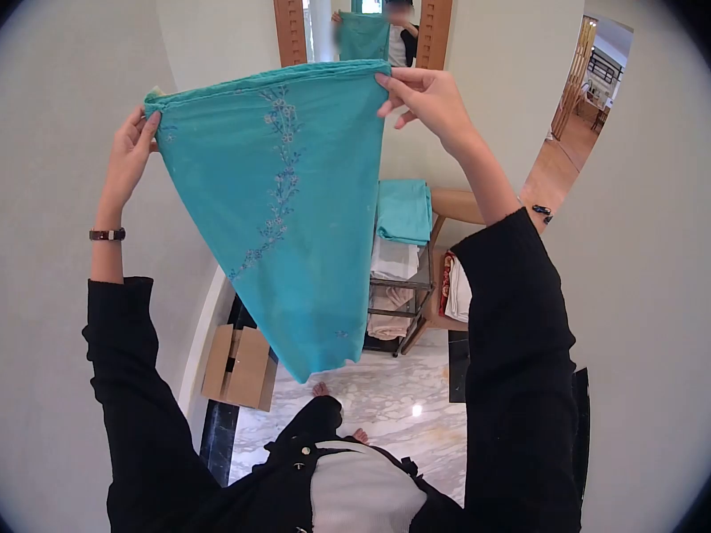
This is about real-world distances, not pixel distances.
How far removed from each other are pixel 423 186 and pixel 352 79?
0.832m

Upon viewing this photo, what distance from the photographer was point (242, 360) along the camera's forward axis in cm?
120.2

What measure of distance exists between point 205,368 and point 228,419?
0.370 meters

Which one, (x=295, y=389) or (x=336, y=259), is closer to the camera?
(x=336, y=259)

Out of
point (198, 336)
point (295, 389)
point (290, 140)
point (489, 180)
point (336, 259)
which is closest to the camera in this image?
point (489, 180)

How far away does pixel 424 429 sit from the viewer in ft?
4.236

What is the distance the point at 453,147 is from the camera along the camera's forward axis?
0.246 meters

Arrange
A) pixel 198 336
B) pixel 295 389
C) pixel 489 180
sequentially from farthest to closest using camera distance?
pixel 295 389 → pixel 198 336 → pixel 489 180

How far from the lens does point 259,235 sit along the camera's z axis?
1.480 feet

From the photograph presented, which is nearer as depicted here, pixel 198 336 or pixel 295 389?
pixel 198 336

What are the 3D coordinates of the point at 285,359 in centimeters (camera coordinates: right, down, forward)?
(-26.8, 35.9, 99.2)

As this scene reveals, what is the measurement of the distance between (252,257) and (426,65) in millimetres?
814

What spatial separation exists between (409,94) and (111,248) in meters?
0.375

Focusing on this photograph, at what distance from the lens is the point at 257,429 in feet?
4.138

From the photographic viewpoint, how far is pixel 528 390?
0.795 feet

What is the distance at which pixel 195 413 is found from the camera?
3.703 feet

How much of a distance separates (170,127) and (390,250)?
3.001 feet

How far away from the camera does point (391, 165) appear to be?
1105mm

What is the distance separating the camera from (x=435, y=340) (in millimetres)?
1561

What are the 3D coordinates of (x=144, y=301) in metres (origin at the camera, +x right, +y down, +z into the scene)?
(-0.293, 0.048, 0.298)

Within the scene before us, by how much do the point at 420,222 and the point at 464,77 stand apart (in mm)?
1441

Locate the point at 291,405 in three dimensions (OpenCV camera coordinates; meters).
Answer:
(-0.348, 0.774, 1.350)

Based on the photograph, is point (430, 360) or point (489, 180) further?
point (430, 360)
